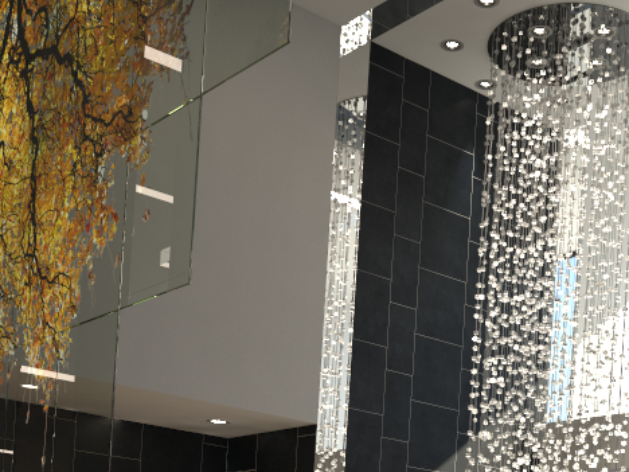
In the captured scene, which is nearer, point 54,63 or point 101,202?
point 101,202

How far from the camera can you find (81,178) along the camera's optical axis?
4.41 m

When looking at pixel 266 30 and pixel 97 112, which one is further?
pixel 97 112

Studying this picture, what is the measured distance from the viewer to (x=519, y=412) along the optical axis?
966 cm

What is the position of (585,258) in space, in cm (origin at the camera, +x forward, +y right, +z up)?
(1147, 258, -20)

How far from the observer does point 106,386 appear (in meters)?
3.93

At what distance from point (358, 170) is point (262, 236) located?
1154 millimetres

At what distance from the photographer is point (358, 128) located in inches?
395

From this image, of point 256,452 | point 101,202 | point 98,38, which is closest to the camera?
point 101,202

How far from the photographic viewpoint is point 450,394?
10.1 metres

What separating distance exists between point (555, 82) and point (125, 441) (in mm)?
4396

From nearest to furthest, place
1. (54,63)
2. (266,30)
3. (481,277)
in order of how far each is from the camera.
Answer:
(266,30)
(54,63)
(481,277)

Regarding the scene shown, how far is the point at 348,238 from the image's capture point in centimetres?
972

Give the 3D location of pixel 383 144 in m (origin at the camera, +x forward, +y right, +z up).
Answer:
(10.16, 0.57, 0.70)

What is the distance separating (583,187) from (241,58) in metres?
6.10

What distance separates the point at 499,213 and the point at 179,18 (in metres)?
7.15

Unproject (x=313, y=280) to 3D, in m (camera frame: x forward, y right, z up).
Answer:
(9.42, -0.01, -0.34)

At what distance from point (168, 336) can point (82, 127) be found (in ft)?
13.7

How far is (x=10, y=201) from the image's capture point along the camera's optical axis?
494 centimetres

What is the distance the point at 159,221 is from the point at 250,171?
5.43m

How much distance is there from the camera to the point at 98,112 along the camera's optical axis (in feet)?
14.4

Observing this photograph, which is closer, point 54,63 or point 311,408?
point 54,63

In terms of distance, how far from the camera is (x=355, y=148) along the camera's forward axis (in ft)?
32.7
